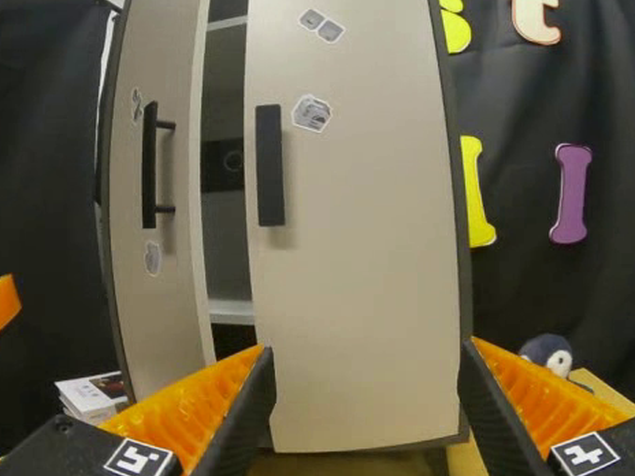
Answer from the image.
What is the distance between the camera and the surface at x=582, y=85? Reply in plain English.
The camera sees the surface at x=582, y=85 at a depth of 0.921 m.
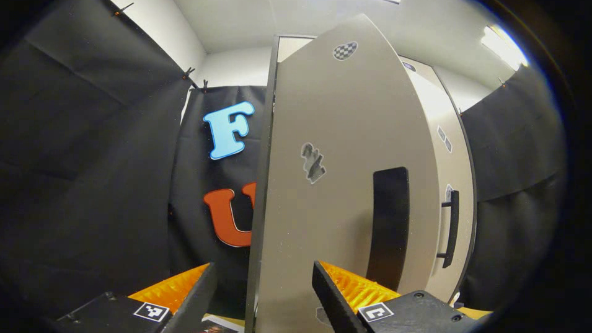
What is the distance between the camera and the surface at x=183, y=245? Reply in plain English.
The camera sees the surface at x=183, y=245 at a depth of 0.766 m.
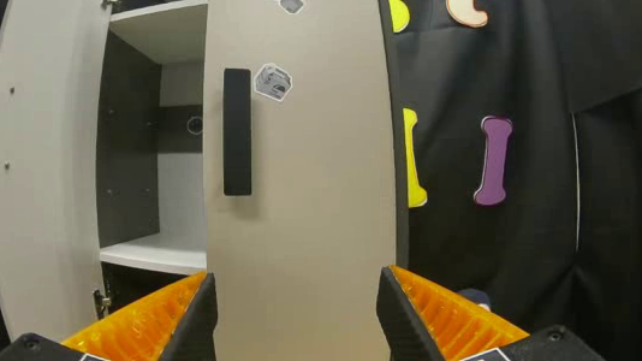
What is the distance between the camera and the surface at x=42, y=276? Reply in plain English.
The camera sees the surface at x=42, y=276 at a depth of 0.368 m.
